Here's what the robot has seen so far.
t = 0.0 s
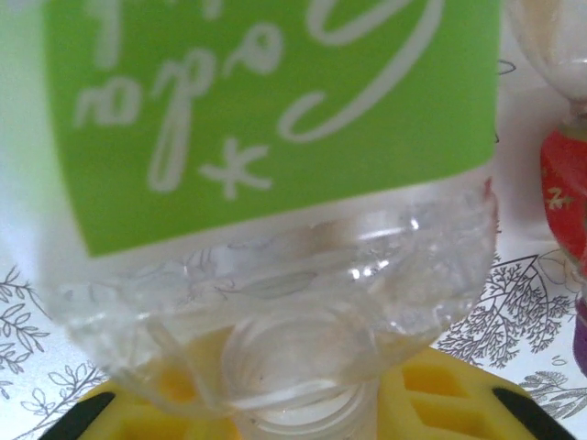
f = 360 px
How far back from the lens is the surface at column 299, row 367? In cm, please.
6.8 cm
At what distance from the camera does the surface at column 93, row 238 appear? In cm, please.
8.4 cm
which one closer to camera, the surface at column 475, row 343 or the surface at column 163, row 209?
the surface at column 163, row 209
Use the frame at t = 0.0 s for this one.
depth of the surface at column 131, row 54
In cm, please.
7.2 cm
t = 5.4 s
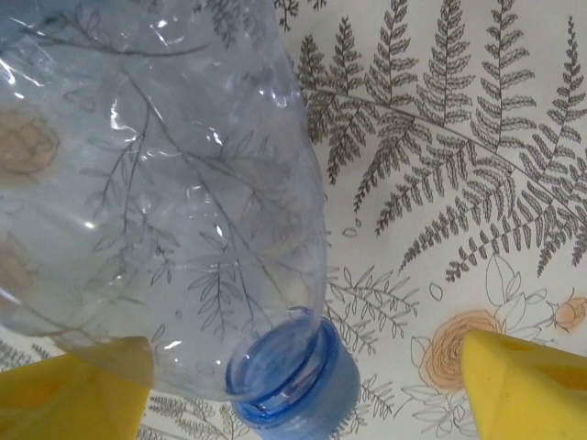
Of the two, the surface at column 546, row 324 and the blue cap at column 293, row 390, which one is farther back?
the surface at column 546, row 324
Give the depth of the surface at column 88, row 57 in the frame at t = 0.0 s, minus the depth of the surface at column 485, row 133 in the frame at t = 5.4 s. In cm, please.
-5.3 cm
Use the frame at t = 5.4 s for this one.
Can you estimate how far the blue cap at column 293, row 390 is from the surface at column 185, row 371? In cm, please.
4.6 cm
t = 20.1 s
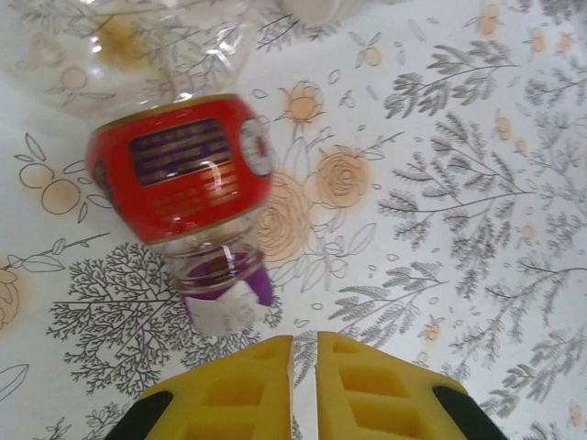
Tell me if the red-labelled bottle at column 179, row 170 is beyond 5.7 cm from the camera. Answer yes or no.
yes
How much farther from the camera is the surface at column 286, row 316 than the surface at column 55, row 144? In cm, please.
3.4 cm
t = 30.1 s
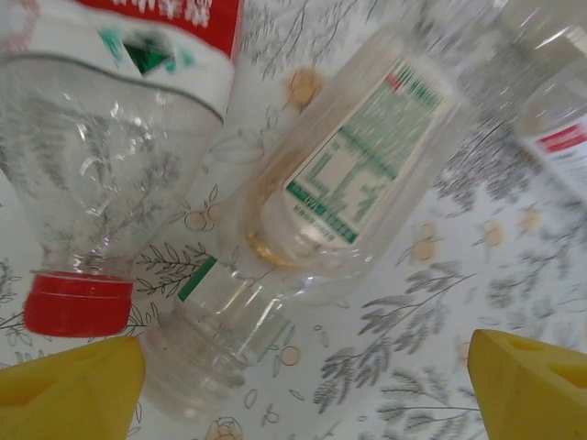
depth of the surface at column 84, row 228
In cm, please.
12.2 cm
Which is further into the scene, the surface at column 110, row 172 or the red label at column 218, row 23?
the red label at column 218, row 23
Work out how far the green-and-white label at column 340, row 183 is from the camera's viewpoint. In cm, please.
12.2 cm
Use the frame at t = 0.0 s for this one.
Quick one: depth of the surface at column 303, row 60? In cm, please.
7.7 cm
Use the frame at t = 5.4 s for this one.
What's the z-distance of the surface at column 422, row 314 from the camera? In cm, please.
14.1 cm
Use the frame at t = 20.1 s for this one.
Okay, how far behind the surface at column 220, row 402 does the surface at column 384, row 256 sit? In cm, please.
10.9 cm
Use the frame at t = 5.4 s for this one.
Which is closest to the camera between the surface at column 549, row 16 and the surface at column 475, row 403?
the surface at column 475, row 403
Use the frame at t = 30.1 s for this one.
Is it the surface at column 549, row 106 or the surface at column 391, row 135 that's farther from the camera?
the surface at column 549, row 106
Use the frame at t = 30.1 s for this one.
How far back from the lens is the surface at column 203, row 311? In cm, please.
12.5 cm
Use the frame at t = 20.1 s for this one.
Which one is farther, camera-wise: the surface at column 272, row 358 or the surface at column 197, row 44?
the surface at column 197, row 44
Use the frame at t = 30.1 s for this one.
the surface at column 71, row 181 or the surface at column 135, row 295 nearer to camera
the surface at column 71, row 181
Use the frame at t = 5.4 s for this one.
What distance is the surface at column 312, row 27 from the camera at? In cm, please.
10.0 cm
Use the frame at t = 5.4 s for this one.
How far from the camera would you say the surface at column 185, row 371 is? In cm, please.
12.0 cm
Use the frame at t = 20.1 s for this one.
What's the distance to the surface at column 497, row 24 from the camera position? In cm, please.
21.6 cm
